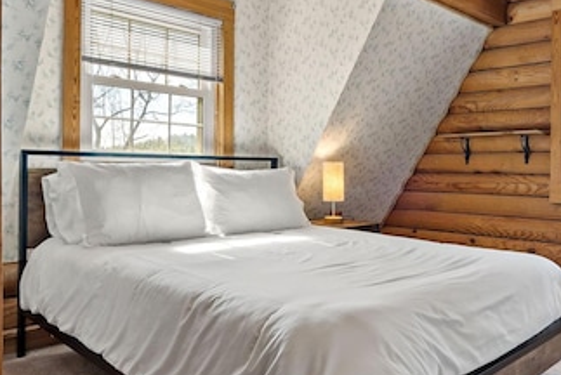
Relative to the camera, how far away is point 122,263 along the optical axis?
2356 millimetres

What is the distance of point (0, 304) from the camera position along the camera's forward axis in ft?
6.17

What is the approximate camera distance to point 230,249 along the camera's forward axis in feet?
8.75

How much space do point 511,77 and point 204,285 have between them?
10.2ft

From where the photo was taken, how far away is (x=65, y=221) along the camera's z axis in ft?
9.78

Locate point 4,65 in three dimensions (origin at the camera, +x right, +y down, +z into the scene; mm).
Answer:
(-1303, -588, 2811)

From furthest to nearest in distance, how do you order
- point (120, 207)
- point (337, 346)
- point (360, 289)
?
point (120, 207)
point (360, 289)
point (337, 346)

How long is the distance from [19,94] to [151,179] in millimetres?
745

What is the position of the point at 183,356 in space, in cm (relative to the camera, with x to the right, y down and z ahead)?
(-30, 54, 180)

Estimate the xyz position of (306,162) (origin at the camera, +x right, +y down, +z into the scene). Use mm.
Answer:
(212, -190, 4104)

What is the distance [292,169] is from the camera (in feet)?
13.8

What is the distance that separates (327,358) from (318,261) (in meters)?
0.97

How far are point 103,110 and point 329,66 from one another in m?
1.49

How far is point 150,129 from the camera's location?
3.76m

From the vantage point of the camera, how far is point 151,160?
12.0 ft

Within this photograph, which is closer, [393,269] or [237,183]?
[393,269]

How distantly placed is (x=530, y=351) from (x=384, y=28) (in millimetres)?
2255

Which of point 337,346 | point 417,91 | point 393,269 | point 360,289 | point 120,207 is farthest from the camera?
point 417,91

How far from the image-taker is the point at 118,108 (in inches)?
143

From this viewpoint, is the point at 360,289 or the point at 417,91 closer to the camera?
the point at 360,289

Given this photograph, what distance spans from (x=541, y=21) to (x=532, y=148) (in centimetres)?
93

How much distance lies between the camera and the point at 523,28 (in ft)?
12.7

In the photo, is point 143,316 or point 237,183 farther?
point 237,183
